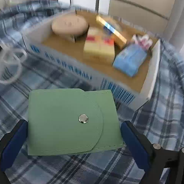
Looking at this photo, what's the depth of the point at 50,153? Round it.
~0.09m
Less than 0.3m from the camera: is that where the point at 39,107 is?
Yes
